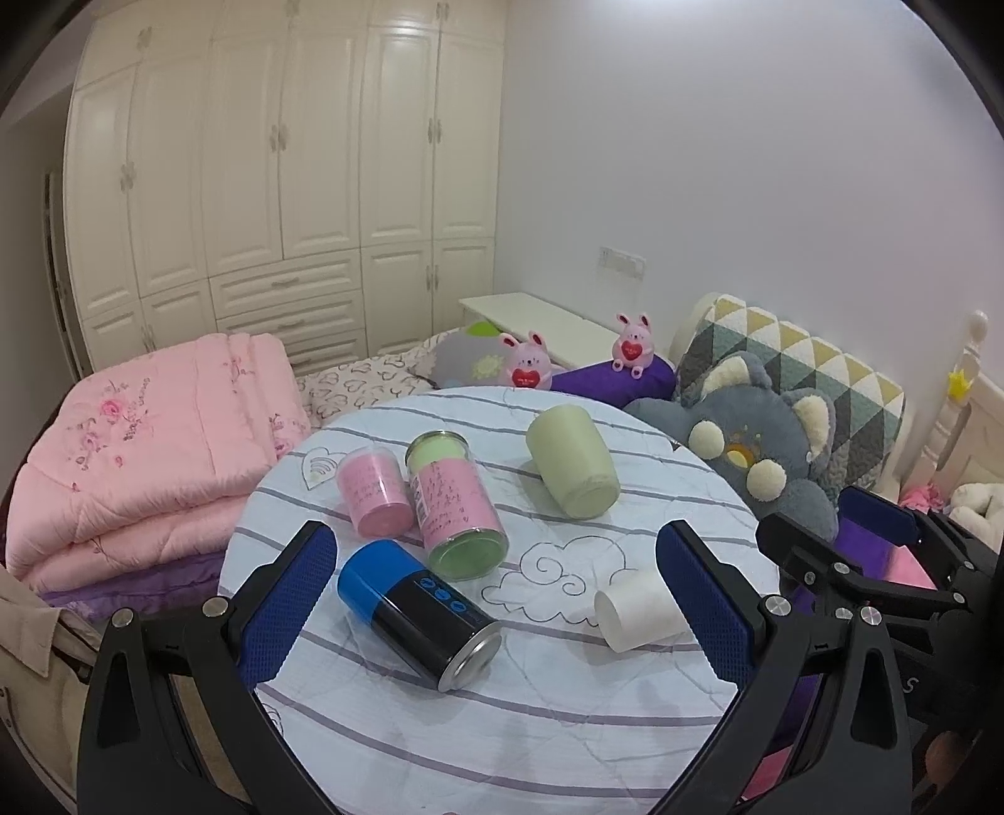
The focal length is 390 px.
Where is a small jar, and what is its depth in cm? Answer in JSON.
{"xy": [465, 538], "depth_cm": 27.9}
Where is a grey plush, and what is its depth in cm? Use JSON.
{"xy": [758, 420], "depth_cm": 72.5}
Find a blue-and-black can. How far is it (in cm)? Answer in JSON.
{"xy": [423, 618], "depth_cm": 21.2}
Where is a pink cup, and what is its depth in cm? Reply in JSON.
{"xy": [368, 476], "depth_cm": 32.5}
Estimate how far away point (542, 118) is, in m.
1.461
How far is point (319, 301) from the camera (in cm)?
176.0
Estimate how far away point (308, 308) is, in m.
1.744
